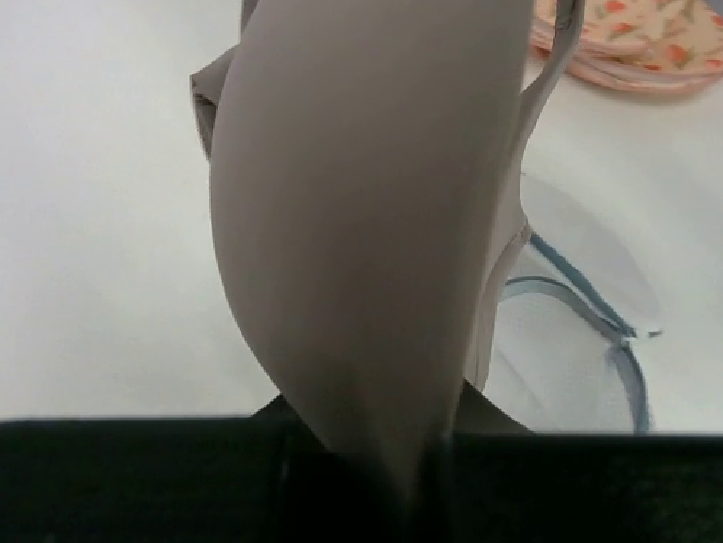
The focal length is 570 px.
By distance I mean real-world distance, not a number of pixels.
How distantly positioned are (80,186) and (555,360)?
1.172 feet

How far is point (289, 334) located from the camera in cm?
7.6

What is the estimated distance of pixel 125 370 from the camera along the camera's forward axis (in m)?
0.354

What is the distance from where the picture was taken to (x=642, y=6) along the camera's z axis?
510 mm

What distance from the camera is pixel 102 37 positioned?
0.494 m

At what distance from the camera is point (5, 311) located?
36.6cm

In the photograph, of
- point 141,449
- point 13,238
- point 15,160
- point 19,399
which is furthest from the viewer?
point 15,160

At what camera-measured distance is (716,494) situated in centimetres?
3.1

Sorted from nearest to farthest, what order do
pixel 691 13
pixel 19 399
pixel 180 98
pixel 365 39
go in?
pixel 365 39 < pixel 19 399 < pixel 180 98 < pixel 691 13

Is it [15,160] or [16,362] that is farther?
[15,160]

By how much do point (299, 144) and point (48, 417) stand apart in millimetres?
328

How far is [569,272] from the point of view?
0.415m

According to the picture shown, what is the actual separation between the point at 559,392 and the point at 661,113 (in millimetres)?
306

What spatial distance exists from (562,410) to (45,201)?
382 mm

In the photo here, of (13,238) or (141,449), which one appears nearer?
(141,449)

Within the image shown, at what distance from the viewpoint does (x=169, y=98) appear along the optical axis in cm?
46.6

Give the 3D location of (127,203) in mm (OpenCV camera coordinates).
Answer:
(-168, -49, 413)

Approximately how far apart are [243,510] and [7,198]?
1.477 feet

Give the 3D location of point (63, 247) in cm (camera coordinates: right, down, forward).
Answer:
(-20.1, -1.6, 39.2)

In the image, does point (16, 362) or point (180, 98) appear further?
point (180, 98)

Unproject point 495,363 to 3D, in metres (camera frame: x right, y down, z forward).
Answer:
(0.089, 0.061, 0.376)

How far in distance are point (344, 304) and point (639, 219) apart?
440 millimetres

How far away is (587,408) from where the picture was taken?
366 mm
